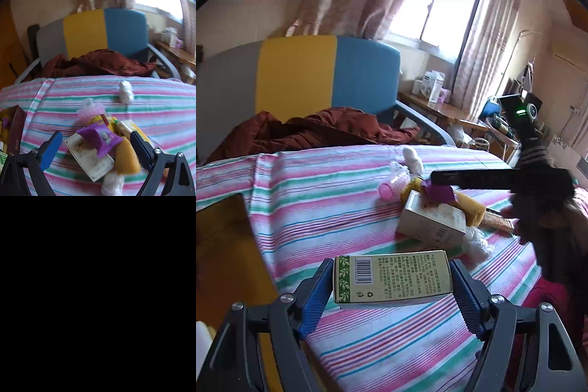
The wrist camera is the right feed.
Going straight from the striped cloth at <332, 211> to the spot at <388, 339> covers 20.4 cm.
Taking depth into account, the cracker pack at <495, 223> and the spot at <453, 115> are 89.5 cm apart.
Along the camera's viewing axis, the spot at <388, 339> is 15.9 cm out.
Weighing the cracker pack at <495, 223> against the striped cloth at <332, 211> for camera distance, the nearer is the striped cloth.
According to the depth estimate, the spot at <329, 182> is 33.5 cm from the camera.
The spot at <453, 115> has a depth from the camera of 102.9 cm.
